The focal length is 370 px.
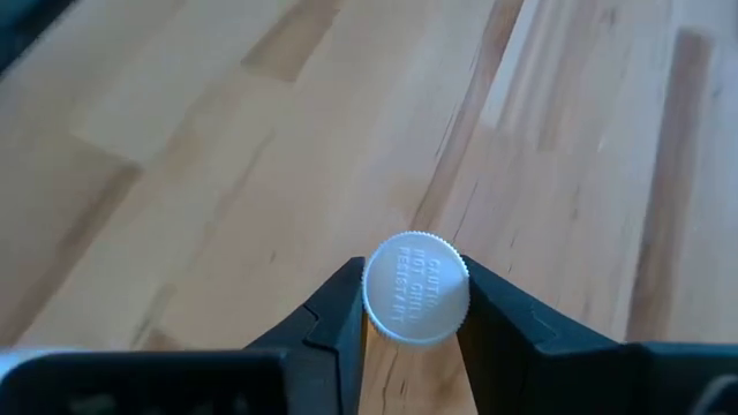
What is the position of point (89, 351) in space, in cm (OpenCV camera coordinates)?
(-11.0, 5.5, 14.1)

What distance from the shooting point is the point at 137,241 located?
15.7 centimetres

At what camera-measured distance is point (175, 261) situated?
154 millimetres

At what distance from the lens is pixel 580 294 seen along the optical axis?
15.6 cm

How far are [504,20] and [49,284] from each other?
25.4cm

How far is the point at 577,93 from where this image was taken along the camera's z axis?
0.19m

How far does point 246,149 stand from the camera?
17.4 cm

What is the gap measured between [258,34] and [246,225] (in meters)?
0.11

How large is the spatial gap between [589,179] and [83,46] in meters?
0.26

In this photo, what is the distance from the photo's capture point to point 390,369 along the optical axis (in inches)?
5.60

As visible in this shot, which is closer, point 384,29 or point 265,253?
point 265,253

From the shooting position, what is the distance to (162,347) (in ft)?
0.47

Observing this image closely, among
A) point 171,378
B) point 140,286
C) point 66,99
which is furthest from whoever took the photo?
point 66,99

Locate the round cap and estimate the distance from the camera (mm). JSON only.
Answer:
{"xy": [416, 287], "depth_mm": 85}

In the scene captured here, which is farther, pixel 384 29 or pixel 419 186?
pixel 384 29

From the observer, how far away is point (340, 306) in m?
0.07

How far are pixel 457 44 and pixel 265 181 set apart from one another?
12.6 centimetres

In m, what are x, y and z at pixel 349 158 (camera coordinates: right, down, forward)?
(-0.012, -0.023, 0.174)
